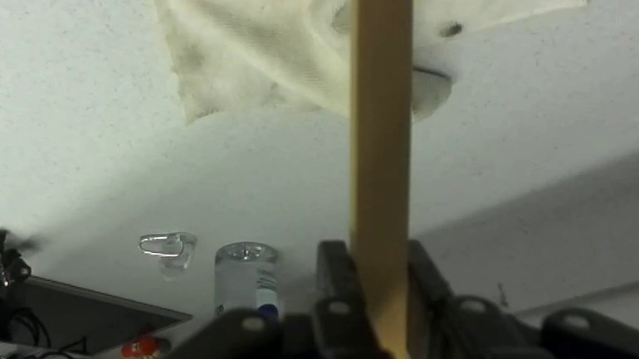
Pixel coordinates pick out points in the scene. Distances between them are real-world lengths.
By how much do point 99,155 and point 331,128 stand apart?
0.210 meters

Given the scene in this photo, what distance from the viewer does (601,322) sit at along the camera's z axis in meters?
0.126

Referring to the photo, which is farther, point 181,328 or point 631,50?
point 181,328

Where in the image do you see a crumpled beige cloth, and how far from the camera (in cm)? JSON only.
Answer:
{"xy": [252, 10], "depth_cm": 39.6}

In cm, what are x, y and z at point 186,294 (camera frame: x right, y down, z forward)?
(-19.3, 16.7, 85.7)

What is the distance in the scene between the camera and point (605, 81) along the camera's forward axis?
0.495 m

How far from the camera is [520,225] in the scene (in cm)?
66.4

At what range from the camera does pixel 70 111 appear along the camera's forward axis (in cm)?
47.9

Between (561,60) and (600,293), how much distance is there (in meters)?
0.249

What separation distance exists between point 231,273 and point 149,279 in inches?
6.53

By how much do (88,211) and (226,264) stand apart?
17.2 centimetres

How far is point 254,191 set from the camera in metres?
0.611

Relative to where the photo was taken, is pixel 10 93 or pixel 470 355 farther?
pixel 10 93

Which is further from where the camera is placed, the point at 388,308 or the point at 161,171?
the point at 161,171

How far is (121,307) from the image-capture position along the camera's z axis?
2.901ft

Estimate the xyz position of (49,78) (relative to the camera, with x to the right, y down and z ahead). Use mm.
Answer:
(-204, -77, 444)

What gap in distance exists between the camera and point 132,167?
0.558 metres

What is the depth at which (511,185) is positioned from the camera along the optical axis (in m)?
0.627
